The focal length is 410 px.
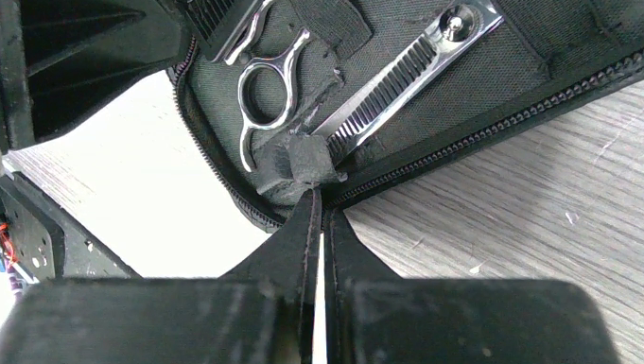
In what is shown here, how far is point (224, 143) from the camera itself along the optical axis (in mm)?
169

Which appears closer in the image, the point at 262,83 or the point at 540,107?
the point at 540,107

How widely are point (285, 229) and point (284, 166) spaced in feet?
0.141

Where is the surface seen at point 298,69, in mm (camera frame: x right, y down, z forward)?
(-8, -38, 137)

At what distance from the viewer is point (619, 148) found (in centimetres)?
9.9

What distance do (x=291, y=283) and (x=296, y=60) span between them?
0.083 metres

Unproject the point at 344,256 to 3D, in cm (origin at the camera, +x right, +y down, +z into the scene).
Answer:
(0.5, 1.7, 9.3)

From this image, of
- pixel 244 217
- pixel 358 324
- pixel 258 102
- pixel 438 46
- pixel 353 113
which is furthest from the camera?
pixel 244 217

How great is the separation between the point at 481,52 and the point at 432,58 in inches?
0.51

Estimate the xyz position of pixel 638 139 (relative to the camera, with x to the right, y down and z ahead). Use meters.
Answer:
(0.077, -0.010, 0.096)

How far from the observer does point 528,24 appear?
98 mm

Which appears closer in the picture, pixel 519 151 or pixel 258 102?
pixel 519 151

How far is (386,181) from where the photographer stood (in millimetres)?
133

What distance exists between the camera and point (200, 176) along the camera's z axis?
196mm

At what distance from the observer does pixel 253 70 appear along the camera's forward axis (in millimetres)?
145

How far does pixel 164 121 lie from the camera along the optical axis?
0.198 meters

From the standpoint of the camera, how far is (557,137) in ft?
0.347

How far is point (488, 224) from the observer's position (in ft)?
0.407

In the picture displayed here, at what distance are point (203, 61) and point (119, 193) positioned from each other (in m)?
0.124

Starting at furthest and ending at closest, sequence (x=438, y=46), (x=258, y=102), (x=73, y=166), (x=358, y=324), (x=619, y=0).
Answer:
(x=73, y=166), (x=258, y=102), (x=438, y=46), (x=619, y=0), (x=358, y=324)

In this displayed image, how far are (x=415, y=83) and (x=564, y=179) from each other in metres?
0.048

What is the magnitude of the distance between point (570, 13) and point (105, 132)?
0.749 feet
